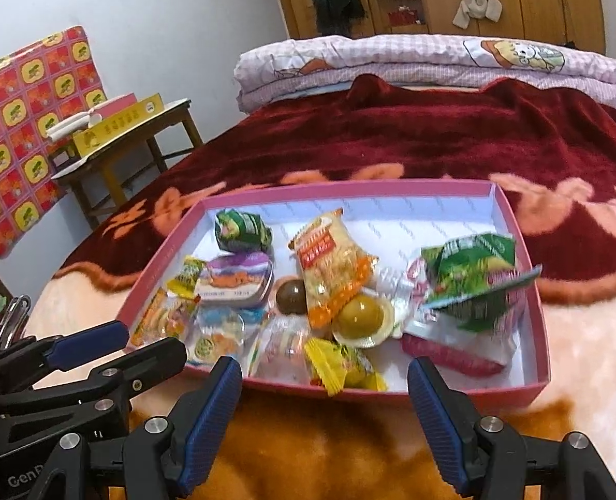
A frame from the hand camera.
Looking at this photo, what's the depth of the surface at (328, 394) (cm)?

13.3cm

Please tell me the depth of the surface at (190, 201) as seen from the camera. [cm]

40.7cm

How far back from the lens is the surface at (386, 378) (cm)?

16.1cm

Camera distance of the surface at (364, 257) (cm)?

18.2cm

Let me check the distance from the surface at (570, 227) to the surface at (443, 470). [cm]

24.5cm

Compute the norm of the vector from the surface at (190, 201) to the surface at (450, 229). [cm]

32.4cm

